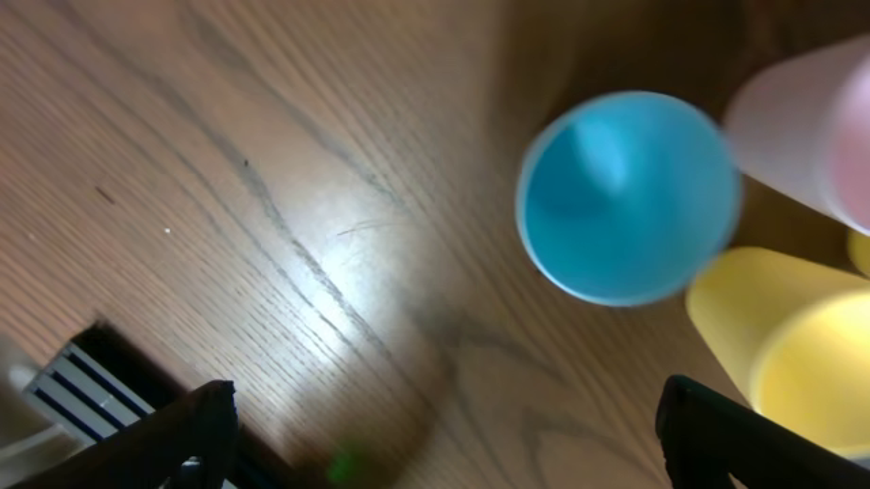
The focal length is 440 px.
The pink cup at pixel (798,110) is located 17.1 cm from the end effector's fingertips.
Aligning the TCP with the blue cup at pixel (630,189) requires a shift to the right.
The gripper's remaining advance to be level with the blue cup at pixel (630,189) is 14.8 cm.
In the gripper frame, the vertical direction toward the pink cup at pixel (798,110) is up.
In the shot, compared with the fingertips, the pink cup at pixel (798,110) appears higher.
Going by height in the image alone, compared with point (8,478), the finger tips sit higher.
